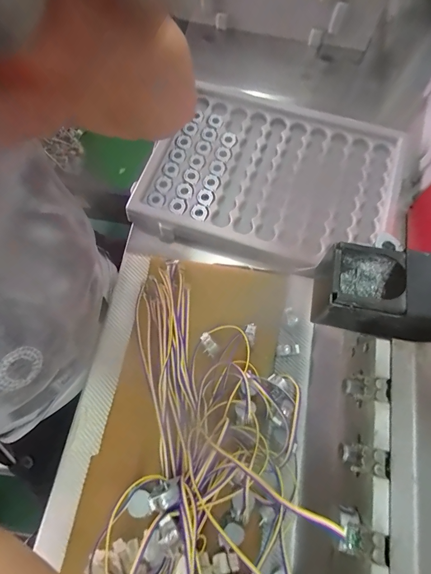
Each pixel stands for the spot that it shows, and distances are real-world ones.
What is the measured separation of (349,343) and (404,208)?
1.168 ft

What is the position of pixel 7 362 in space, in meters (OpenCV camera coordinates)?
(-0.137, 0.050, 0.205)

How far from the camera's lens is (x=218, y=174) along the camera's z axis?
508 mm

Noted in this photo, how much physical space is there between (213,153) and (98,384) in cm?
39.8

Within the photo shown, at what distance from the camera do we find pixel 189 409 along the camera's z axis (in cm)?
35.9

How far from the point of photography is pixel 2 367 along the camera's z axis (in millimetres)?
204

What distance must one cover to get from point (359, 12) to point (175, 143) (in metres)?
0.453

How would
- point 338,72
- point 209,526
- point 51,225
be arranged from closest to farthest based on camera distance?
1. point 51,225
2. point 209,526
3. point 338,72

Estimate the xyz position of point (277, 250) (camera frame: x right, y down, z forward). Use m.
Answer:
(0.090, -0.053, 0.447)

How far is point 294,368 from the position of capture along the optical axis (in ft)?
1.255

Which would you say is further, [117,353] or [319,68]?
[319,68]

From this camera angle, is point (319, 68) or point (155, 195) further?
point (319, 68)

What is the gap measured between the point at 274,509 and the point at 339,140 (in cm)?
55.9

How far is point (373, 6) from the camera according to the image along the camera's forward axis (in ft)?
1.872

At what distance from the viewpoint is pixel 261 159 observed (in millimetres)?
535

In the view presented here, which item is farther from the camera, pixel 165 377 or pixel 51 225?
pixel 165 377

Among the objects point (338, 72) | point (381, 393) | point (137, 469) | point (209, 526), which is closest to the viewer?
point (381, 393)

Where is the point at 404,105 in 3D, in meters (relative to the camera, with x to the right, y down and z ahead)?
(0.355, -0.340, 0.582)

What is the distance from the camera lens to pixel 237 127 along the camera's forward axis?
54.5 cm

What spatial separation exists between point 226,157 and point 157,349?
33.7cm

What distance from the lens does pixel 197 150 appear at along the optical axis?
52.4 cm

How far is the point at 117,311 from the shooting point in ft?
1.352

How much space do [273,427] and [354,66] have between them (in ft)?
2.377
